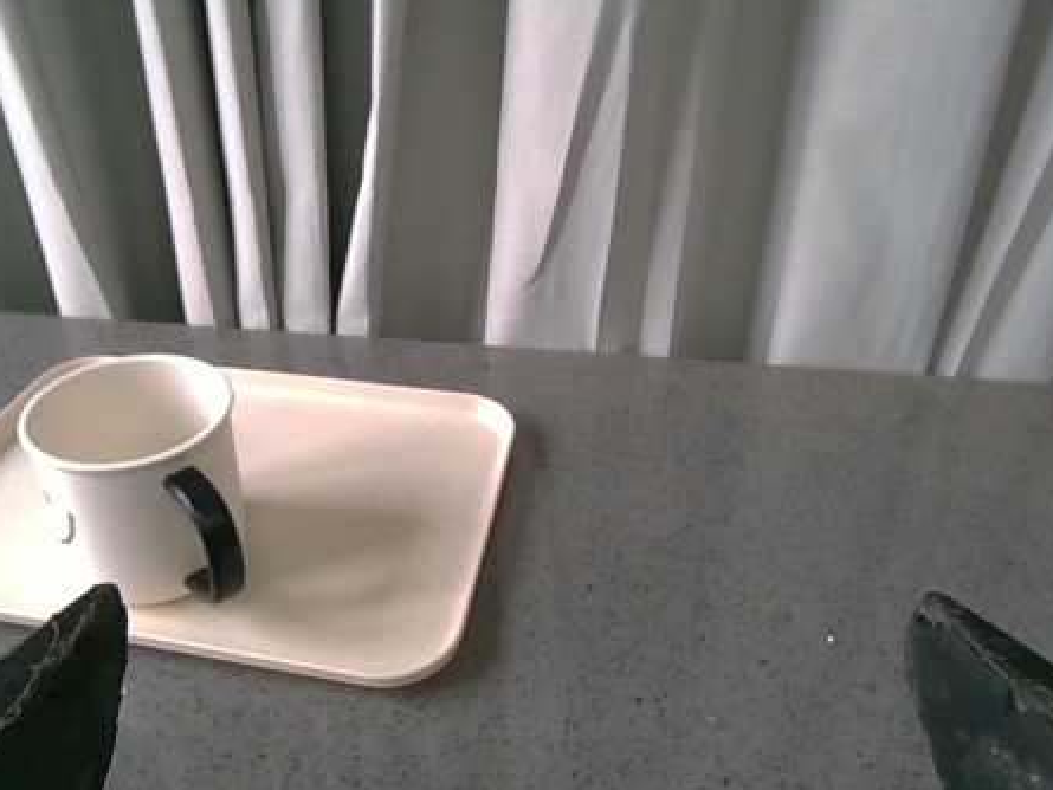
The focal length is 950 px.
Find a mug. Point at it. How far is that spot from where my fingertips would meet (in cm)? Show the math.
Where the fingertips would meet: at (515, 617), depth ≈ 10.0 cm
Mug: at (126, 441), depth ≈ 45.7 cm
Ahead = object depth - fingertip depth = 45.7 - 10.0 = 35.7 cm
Right of the fingertips ≈ -16.1 cm
Down from the fingertips ≈ -0.6 cm
Total distance = √(ahead² + right² + down²) = √(35.7² + (-16.1)² + (-0.6)²) = 39.2 cm
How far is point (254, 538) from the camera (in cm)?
48.0
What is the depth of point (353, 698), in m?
0.39
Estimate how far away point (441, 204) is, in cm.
62.0
